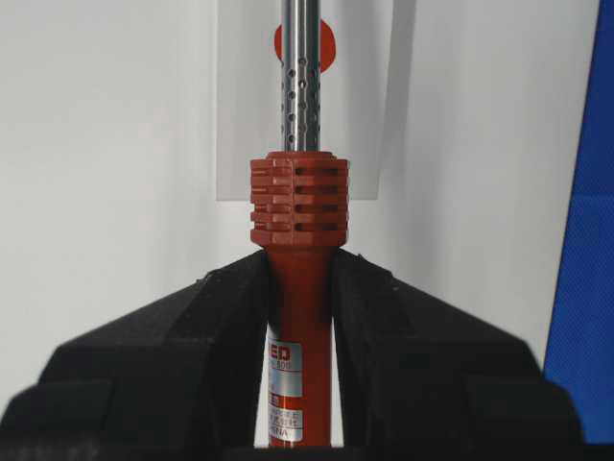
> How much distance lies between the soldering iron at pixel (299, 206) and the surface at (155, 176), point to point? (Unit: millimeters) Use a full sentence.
The surface at (155, 176) lies at a distance from the soldering iron at pixel (299, 206) of about 85 mm.
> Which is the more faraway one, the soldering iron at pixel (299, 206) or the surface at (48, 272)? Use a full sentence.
Of the soldering iron at pixel (299, 206) and the surface at (48, 272), the more distant from the viewpoint is the surface at (48, 272).
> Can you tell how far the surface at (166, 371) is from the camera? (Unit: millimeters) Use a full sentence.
The distance between the lens and the surface at (166, 371) is 75 mm.
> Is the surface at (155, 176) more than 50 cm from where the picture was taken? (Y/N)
N
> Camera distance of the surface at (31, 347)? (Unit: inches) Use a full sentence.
The distance between the lens and the surface at (31, 347) is 8.9 in.
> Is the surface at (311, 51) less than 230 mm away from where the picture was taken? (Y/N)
Y
